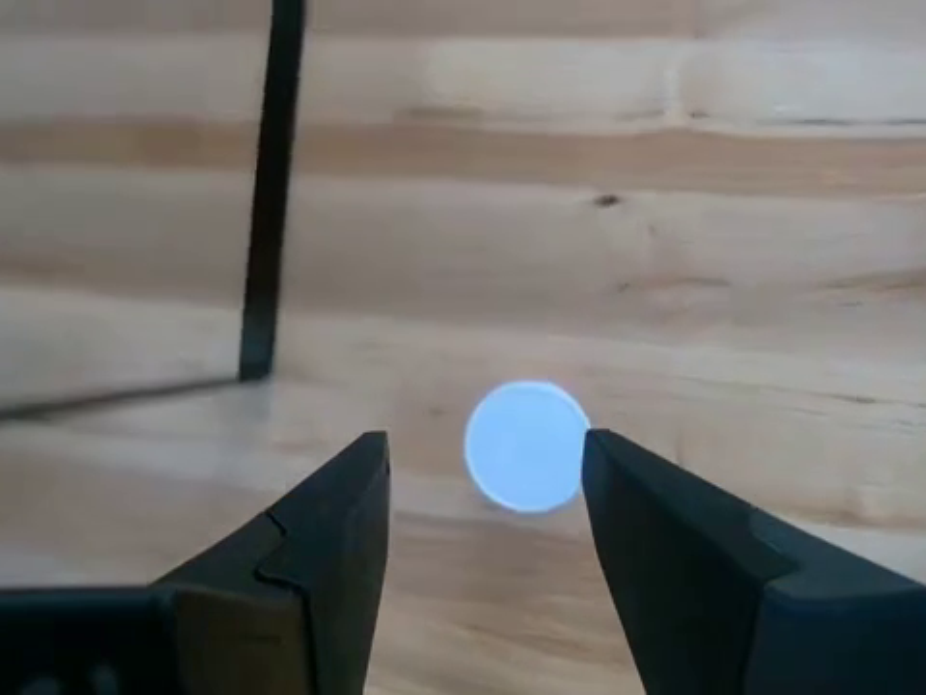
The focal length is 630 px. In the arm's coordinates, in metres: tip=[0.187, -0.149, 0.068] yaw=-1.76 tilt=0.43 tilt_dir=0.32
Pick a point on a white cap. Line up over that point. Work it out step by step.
White cap: at (529, 423)
Going straight down, the gripper lands at: (509, 440)
Offset right in the picture ≈ 0.004 m
Offset up in the picture ≈ 0.004 m
Picture right, in the arm's axes = (cos(yaw), sin(yaw)) = (cos(-1.76), sin(-1.76)) = (-0.188, -0.982)
Picture up, in the arm's axes = (-sin(yaw), cos(yaw)) = (0.982, -0.188)
Move = offset right * picture right + offset up * picture up = 0.004 * (-0.188, -0.982) + 0.004 * (0.982, -0.188) = (0.003, -0.005) m
New position = tip + move = (0.187, -0.149) + (0.003, -0.005) = (0.190, -0.154) m
Distance to move = sqrt(0.003^2 + (-0.005)^2) = 0.006 m
Lined up before moving (within 0.02 m)? 0.006 < 0.02, so yes
